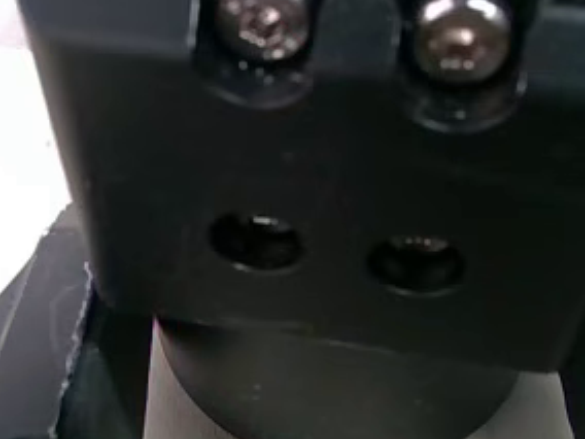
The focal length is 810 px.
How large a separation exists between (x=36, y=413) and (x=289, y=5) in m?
0.034

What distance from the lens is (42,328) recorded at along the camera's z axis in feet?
0.213

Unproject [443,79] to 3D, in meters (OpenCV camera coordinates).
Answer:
(0.009, -0.008, 0.048)

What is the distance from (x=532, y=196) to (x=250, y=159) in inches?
0.69

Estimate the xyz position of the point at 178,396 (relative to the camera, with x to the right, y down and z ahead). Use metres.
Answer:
(-0.013, 0.020, 0.096)

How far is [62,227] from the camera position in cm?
7.6

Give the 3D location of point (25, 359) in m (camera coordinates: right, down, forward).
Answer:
(-0.020, 0.011, 0.063)

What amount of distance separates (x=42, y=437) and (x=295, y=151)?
2.7cm

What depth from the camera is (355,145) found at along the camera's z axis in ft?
0.160

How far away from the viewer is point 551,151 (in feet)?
0.159

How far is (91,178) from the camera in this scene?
0.170 feet

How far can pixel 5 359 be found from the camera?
0.063 m

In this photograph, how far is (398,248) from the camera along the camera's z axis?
0.185ft

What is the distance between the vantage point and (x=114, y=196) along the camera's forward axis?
5.3 cm

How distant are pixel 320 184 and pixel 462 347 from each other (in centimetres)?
1.7

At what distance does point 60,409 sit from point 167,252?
0.014m

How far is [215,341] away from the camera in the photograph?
7.5 centimetres
